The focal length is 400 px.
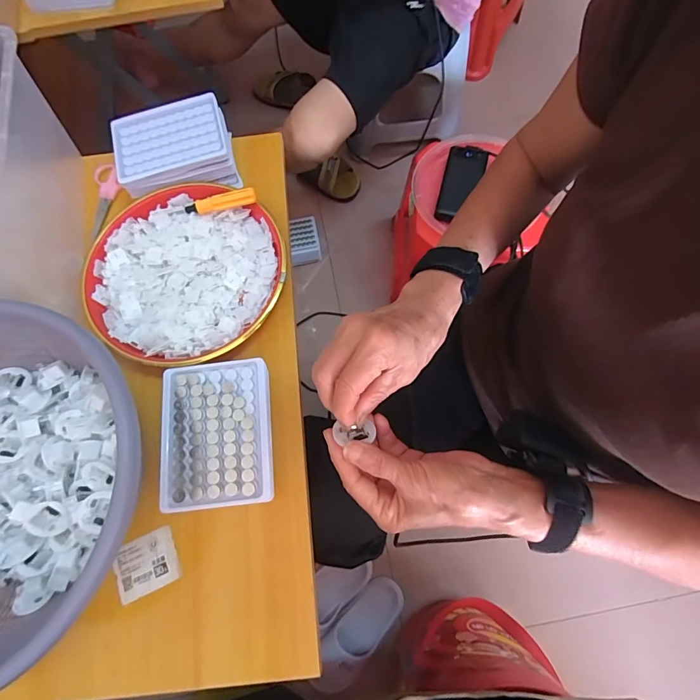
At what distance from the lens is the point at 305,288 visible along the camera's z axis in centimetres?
99.2

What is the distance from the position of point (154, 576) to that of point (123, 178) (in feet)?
1.394

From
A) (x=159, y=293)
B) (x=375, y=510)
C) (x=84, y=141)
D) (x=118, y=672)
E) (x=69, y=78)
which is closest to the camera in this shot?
(x=375, y=510)

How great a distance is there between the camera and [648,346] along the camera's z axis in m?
0.227

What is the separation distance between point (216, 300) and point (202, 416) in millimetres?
132

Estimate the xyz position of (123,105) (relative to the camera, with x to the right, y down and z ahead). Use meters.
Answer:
(-0.649, -0.702, 1.160)

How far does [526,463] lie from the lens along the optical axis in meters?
0.315

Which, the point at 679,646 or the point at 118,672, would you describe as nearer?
the point at 118,672

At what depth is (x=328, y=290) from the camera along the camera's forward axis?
0.998 metres

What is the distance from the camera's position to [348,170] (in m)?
1.061

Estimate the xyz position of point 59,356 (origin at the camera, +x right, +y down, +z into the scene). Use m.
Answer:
(-0.287, 0.006, 0.398)

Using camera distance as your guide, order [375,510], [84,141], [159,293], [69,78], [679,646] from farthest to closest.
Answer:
[84,141]
[69,78]
[679,646]
[159,293]
[375,510]

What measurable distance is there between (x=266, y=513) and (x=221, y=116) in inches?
18.46

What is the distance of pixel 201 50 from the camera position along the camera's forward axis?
3.505ft

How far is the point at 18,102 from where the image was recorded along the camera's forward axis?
451mm

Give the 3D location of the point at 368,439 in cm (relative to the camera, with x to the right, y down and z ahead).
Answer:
(1.4, 6.8, 30.7)

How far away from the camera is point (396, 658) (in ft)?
2.327

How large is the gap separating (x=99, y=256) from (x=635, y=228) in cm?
49.1

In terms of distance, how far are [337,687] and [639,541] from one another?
68.1 cm

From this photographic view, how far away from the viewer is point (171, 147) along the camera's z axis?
0.480 meters

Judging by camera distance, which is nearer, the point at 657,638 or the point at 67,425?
the point at 67,425

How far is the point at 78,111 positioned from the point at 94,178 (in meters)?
0.862
